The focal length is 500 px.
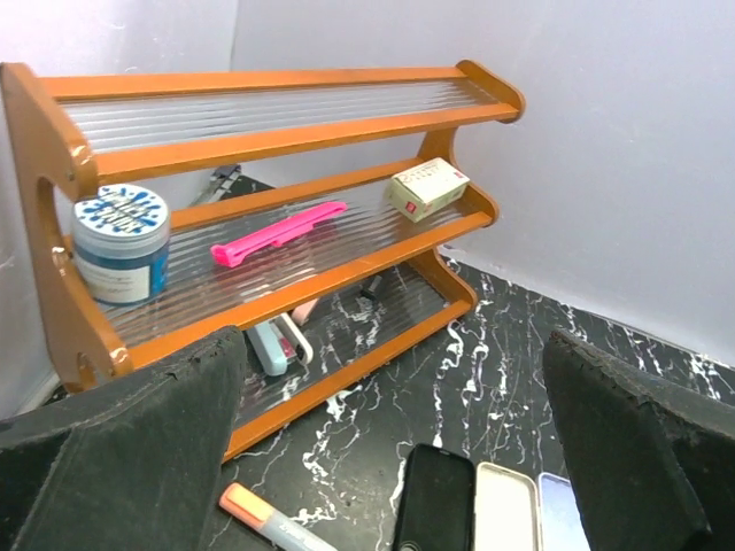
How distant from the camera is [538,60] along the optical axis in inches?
25.56

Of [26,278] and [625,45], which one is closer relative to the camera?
[26,278]

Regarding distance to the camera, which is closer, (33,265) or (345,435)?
(33,265)

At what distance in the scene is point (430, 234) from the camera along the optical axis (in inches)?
22.51

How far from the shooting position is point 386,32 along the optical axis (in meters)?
0.669

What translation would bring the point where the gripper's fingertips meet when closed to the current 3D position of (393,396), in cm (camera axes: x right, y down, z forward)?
(2.4, 12.6, 44.3)

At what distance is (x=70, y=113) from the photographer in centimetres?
31.6

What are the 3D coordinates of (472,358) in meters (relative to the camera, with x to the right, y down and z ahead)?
(0.146, 0.115, 0.676)

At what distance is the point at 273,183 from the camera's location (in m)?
0.823

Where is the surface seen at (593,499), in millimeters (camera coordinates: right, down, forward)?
(51, 51, 108)

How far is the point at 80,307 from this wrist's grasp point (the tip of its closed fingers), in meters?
0.294

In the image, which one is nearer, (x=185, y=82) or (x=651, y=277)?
(x=185, y=82)

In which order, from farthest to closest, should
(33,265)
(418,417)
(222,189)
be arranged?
(222,189)
(418,417)
(33,265)

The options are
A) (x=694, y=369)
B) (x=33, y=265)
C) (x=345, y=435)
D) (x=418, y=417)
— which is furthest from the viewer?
(x=694, y=369)

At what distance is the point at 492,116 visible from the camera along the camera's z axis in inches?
21.05

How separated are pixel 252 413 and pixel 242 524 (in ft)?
0.357

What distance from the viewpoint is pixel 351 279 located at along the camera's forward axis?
19.04 inches

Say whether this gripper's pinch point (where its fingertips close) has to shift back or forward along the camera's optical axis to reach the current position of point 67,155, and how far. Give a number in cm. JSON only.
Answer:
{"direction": "forward", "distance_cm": 12.1}

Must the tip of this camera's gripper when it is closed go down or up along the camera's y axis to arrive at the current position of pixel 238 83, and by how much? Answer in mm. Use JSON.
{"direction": "up", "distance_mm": 170}

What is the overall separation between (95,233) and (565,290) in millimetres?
729

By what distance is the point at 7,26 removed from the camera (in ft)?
1.061

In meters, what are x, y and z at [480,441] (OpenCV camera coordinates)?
(0.135, 0.198, 0.581)

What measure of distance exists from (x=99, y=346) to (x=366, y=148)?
1.628ft

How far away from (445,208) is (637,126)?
0.304 meters

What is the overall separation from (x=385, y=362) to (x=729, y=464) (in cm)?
54.5

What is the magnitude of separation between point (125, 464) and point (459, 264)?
30.10 inches

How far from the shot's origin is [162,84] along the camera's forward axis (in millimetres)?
362
